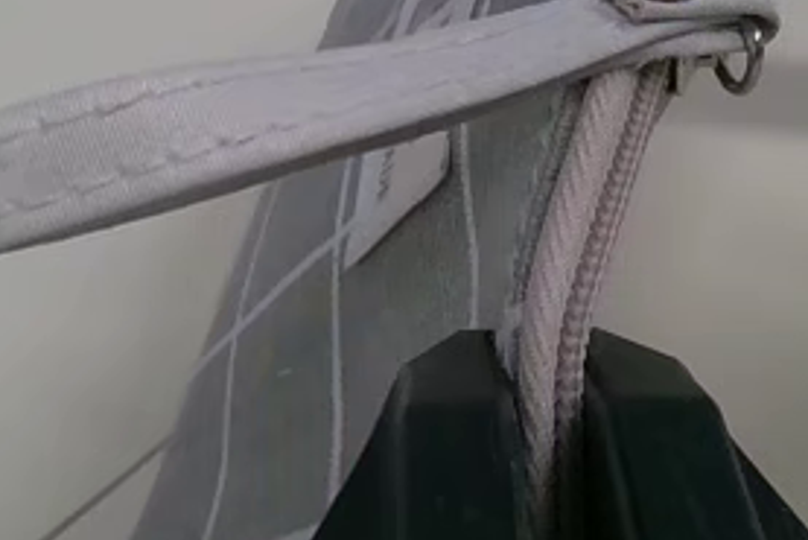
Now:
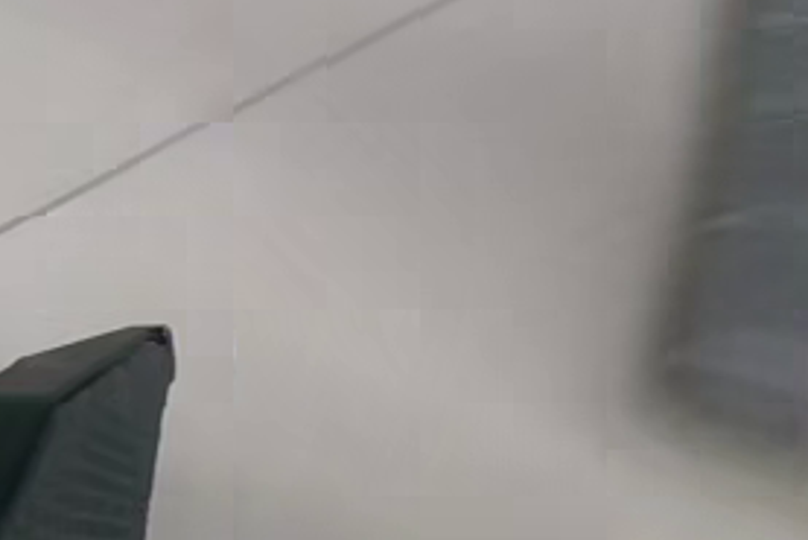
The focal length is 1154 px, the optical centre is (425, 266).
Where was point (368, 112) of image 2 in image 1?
hidden
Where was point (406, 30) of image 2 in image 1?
hidden
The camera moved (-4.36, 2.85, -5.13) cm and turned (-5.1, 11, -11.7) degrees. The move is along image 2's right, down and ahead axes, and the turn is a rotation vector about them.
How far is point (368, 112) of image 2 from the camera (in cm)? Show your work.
In image 1: hidden, so can't triangulate
Depth by eye ≈ 25.2 cm
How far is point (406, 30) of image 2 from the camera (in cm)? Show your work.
In image 1: hidden, so can't triangulate
Depth by eye ≈ 27.8 cm
